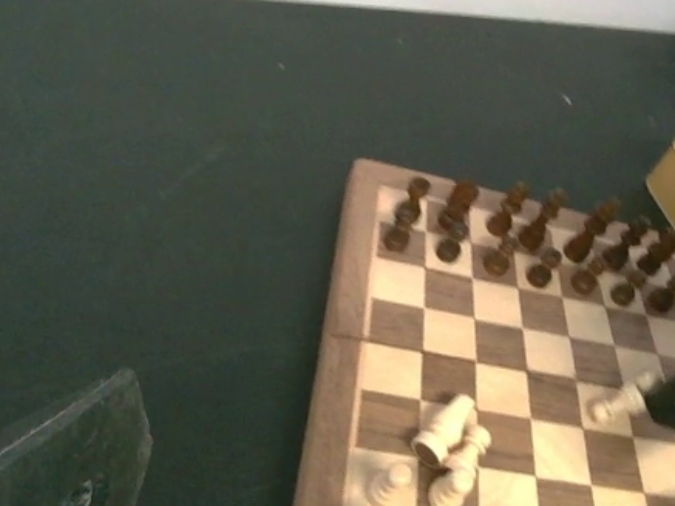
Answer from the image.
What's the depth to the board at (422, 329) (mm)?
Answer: 337 mm
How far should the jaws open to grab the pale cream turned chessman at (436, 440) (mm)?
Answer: 17 mm
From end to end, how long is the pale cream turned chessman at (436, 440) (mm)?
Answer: 38 mm
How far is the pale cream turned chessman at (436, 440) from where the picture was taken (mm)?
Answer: 281 mm
